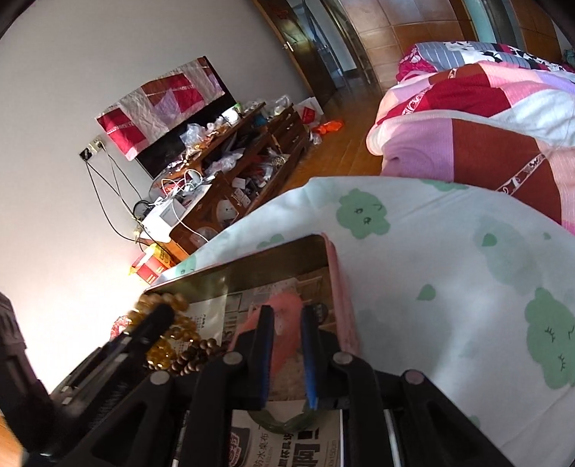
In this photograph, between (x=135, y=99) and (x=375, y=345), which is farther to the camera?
(x=135, y=99)

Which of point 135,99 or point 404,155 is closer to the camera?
point 404,155

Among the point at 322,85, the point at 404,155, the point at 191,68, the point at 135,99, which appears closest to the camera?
the point at 404,155

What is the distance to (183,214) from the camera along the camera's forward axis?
102.4cm

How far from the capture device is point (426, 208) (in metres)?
0.176

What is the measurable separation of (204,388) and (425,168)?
386mm

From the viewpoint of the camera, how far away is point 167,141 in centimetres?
127.7

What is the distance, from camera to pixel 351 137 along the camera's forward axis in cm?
179.7

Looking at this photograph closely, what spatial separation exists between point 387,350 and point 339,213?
0.133 meters

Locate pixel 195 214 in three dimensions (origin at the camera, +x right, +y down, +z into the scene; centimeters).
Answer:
(-44.5, -9.7, 108.9)

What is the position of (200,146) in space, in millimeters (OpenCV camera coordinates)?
(-479, -493, 1205)

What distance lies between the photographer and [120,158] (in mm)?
1130

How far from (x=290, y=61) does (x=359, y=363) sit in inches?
126.26

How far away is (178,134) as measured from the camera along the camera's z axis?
1.321 m

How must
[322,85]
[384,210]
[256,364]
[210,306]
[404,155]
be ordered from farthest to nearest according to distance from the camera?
[322,85]
[404,155]
[210,306]
[384,210]
[256,364]

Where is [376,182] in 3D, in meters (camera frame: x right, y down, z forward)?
(0.091, -0.053, 0.226)

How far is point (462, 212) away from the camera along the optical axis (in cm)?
15.2

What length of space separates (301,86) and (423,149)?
9.206 ft

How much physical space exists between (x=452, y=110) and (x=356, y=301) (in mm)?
426

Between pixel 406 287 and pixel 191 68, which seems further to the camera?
pixel 191 68

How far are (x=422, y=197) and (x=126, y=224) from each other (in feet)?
4.905

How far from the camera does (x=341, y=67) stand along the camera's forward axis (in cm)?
325.8

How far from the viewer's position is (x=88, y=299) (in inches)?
39.09
